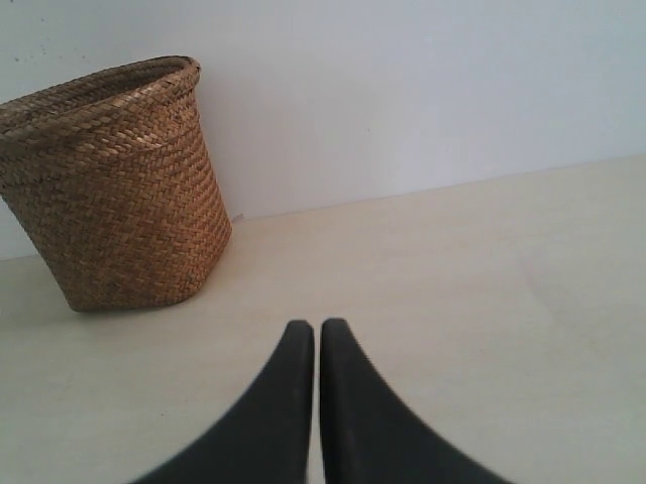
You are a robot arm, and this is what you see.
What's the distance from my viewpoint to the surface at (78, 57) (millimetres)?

It's about 610 millimetres away.

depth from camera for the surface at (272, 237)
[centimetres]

Its depth is about 64 centimetres.

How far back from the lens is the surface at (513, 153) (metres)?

Looks like 0.63 metres.

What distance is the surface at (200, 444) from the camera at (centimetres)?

7 centimetres from the camera.

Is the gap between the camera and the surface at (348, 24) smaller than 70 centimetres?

Yes.

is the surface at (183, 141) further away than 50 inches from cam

No.

